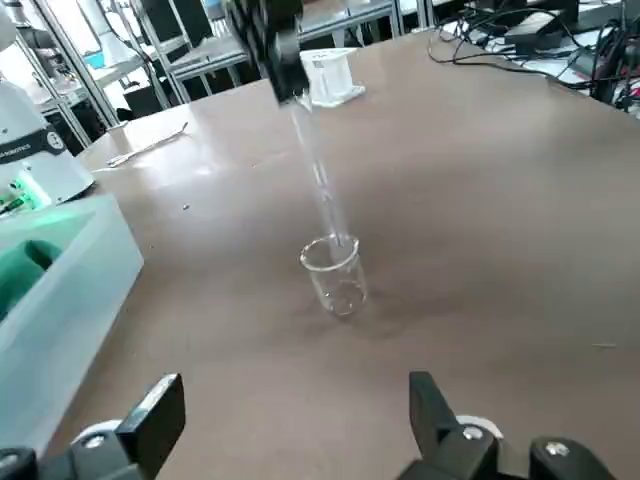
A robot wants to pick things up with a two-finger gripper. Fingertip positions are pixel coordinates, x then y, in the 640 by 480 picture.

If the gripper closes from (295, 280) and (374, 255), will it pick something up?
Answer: Yes

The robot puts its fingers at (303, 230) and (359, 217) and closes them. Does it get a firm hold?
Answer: No

